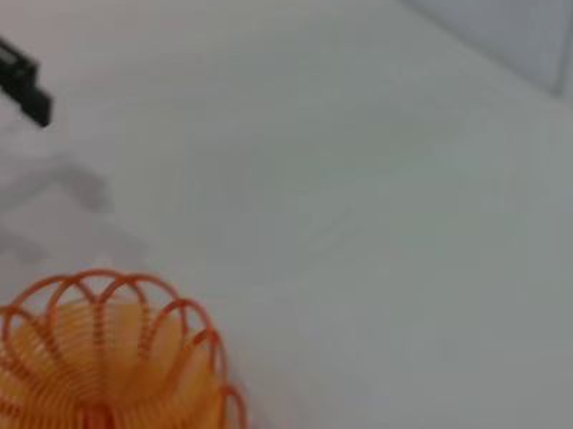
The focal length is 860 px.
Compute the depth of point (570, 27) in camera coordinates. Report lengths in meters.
About 0.624 meters
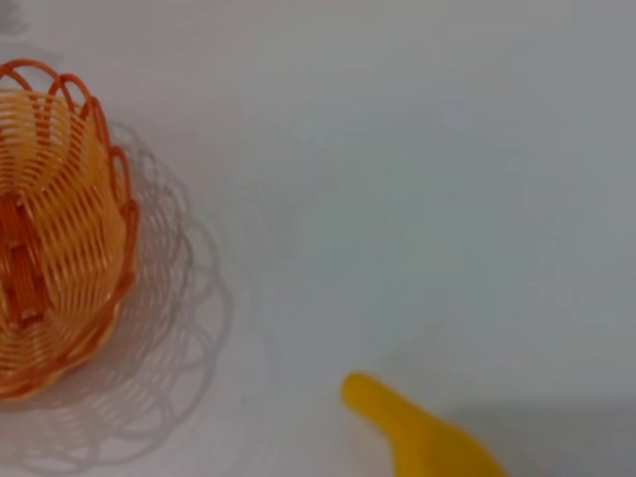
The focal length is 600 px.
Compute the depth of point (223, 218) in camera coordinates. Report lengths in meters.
About 0.279 meters
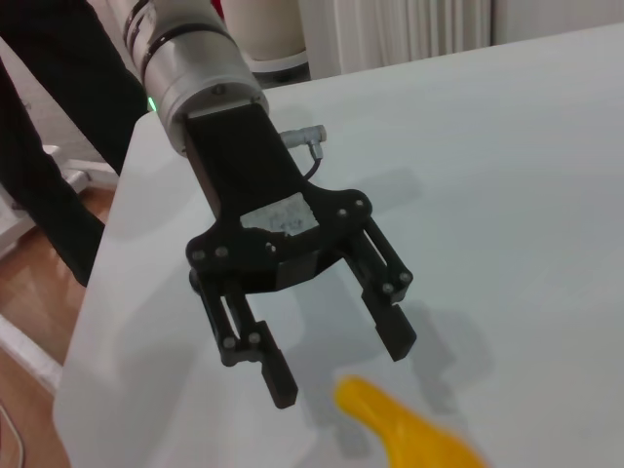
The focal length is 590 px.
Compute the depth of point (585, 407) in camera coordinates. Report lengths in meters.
About 0.306 meters
